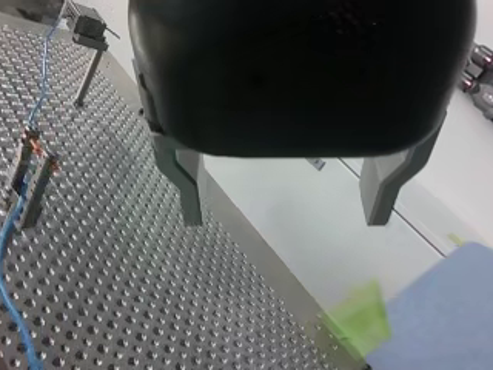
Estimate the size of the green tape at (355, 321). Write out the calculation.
Actual size ≈ 7.3 cm
Edges: (339, 339), (384, 305)
Size in the image = √((384 − 339)² + (339 − 305)²) = 56 px
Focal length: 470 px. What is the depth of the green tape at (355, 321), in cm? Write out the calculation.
Depth = focal length × actual size ÷ size in the image = 470 × 7.3 ÷ 56 = 61.3 cm
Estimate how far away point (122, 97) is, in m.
0.80
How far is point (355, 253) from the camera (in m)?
1.06
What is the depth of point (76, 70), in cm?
78.7
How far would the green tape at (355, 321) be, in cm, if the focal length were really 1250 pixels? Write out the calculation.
Depth = focal length × actual size ÷ size in the image = 1250 × 7.3 ÷ 56 = 162.9 cm
